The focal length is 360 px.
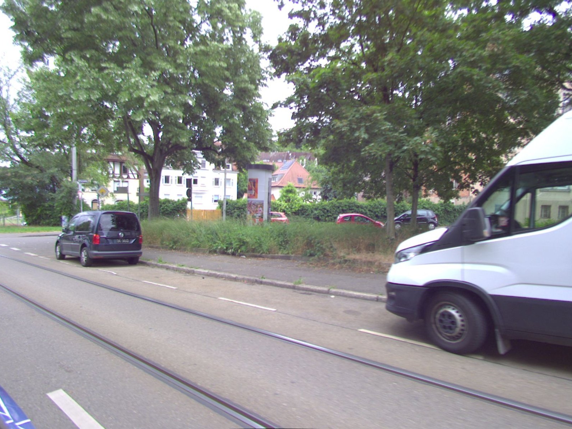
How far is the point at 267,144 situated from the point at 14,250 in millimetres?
13352

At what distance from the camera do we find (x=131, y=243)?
1166 centimetres

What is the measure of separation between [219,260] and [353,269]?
490cm

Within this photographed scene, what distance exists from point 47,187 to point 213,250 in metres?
33.5

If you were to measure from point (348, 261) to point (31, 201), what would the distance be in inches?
1551

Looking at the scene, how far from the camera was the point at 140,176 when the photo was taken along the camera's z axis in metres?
59.4

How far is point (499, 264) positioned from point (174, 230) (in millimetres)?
13929

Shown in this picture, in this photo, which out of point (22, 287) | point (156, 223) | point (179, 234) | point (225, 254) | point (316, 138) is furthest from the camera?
point (156, 223)

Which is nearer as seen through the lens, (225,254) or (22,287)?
(22,287)

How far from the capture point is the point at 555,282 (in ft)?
11.2

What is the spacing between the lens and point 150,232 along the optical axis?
16901mm

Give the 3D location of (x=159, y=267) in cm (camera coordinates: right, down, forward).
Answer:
(-417, 170, 1165)

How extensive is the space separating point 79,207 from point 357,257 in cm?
3349

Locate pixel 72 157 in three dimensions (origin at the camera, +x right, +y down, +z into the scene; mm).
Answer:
(-22058, -5704, 36275)

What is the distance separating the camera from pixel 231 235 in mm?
12999

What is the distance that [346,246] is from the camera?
10.4 metres

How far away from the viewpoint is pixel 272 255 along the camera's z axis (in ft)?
37.7

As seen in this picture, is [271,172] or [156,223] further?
[271,172]

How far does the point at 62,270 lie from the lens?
34.3ft

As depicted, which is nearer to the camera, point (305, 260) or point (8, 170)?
point (305, 260)

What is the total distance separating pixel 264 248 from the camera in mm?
11667

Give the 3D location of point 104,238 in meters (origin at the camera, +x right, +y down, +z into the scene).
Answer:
(-5.73, 0.73, 11.11)

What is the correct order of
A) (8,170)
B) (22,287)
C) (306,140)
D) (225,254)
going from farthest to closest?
(8,170)
(225,254)
(306,140)
(22,287)
